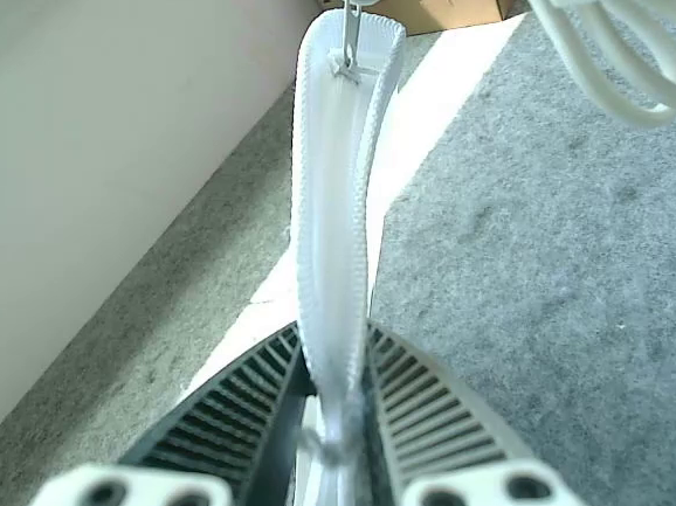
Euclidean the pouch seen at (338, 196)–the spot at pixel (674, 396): 19 centimeters
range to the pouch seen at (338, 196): 13 centimeters
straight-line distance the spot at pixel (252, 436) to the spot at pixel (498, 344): 21 centimeters
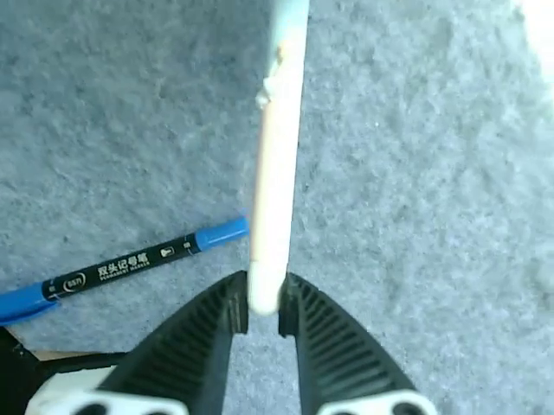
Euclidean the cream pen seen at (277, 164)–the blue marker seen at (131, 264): 10 centimeters
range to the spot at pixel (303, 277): 20 centimeters
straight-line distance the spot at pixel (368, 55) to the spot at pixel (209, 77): 7 centimeters
